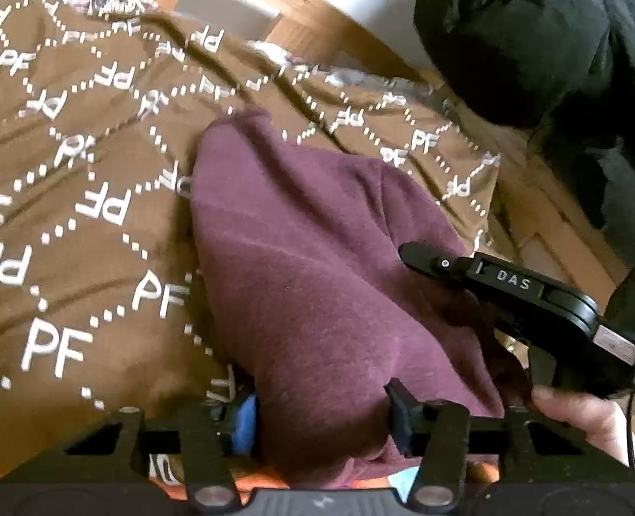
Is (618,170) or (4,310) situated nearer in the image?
(4,310)

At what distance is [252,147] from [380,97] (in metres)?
0.248

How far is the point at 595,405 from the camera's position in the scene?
15.7 centimetres

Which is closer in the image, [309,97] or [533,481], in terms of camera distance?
[533,481]

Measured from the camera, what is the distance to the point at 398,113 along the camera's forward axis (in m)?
0.441

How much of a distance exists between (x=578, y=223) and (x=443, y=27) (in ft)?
1.151

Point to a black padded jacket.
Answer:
(573,47)

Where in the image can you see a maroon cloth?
(321,259)

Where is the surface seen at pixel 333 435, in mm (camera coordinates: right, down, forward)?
(5, 62, 120)

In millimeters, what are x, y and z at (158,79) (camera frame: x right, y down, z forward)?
(-136, -156, 274)

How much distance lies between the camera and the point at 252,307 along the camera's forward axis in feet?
0.528

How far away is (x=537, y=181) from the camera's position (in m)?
0.531

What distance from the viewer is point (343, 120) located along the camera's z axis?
1.357ft

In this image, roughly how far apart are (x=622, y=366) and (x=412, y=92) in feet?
1.571

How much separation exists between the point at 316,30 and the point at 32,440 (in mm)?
580

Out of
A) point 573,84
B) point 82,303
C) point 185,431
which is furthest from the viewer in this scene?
point 573,84

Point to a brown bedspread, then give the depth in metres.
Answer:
[43,228], 0.163 metres

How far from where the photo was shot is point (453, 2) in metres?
0.334

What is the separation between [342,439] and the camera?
11.9 centimetres

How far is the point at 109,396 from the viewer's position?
0.144 metres
